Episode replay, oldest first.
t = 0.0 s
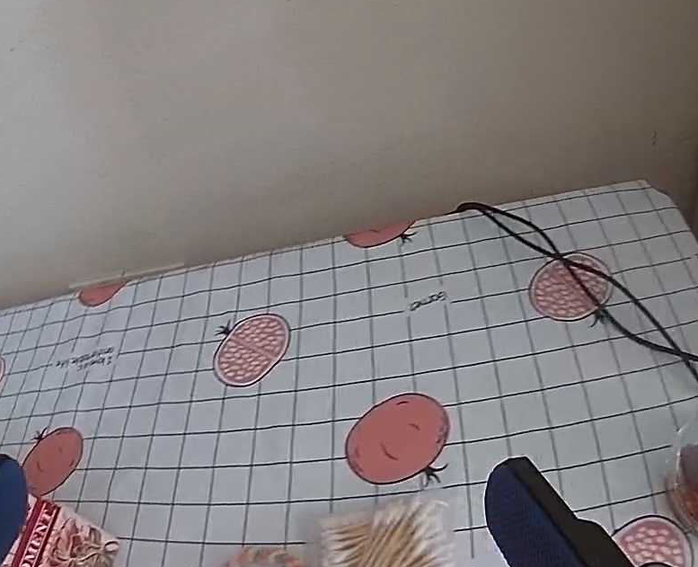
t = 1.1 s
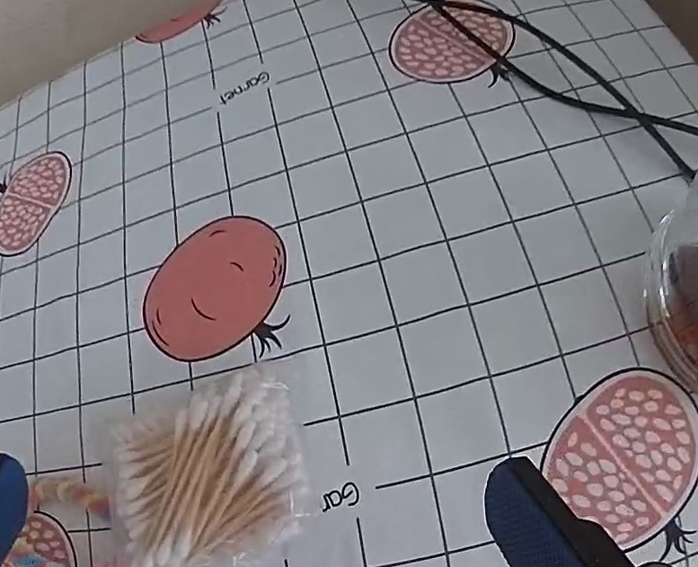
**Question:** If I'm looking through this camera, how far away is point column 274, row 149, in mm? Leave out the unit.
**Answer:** 261

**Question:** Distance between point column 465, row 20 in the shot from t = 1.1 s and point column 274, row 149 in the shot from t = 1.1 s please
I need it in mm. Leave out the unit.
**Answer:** 130

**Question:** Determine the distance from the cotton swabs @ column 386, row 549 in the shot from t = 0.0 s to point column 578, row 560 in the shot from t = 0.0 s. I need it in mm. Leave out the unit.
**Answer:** 236

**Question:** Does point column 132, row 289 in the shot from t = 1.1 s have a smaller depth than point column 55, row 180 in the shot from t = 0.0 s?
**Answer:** yes

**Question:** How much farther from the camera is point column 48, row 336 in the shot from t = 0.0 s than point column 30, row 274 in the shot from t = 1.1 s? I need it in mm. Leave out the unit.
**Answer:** 247

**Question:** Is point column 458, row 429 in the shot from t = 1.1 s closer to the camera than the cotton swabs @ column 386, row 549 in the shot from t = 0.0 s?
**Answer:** yes

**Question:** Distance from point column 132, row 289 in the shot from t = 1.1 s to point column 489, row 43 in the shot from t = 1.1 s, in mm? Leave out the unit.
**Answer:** 220

